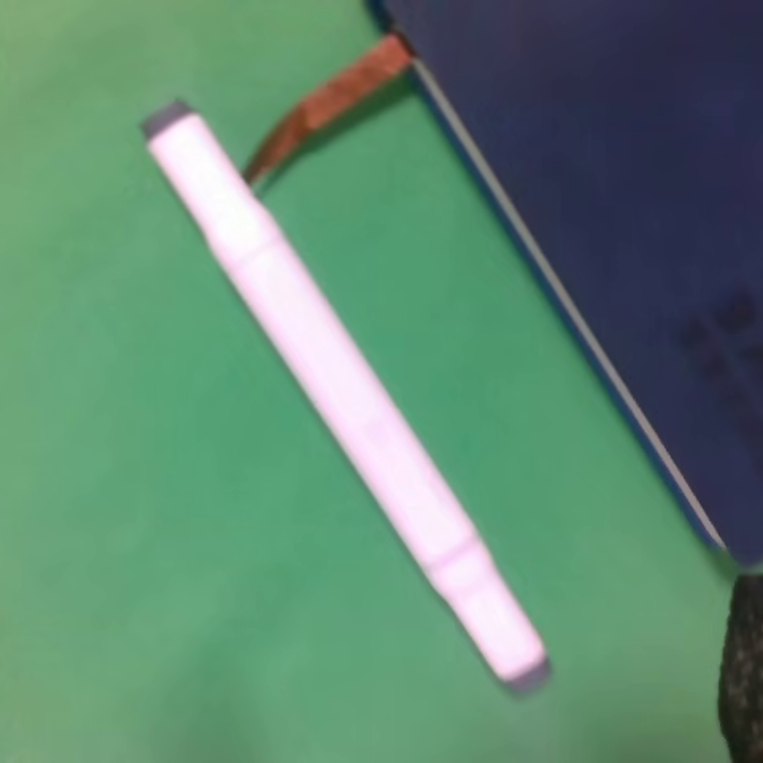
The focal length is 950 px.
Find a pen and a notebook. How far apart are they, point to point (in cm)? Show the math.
Pen: pixel (251, 250), depth ≈ 21.4 cm
Notebook: pixel (647, 142), depth ≈ 22.0 cm
Difference in the image plane ≈ 9.3 cm
Depth difference = 22.0 - 21.4 = 0.6 cm
Distance = √(difference in the image plane² + depth difference²) = √(9.3² + 0.6²) = 9.3 cm
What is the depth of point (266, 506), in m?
0.236
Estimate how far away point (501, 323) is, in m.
0.238
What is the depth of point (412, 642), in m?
0.243
